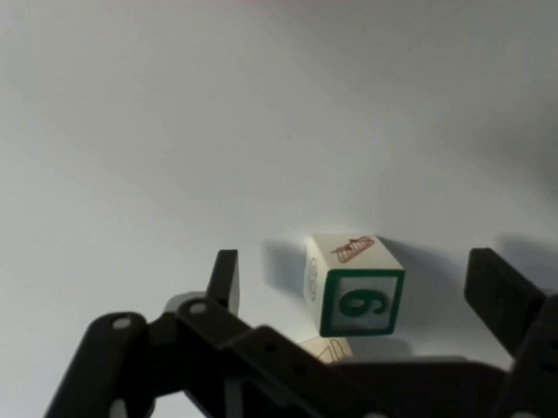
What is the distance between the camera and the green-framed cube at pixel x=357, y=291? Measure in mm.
166 millimeters
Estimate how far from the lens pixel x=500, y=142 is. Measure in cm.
17.5 centimeters
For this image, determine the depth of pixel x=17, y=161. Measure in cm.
15.1 centimeters
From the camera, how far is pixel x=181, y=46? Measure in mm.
146 millimeters
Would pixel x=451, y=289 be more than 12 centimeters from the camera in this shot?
yes
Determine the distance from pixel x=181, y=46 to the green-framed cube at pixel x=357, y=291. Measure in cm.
11.0 centimeters
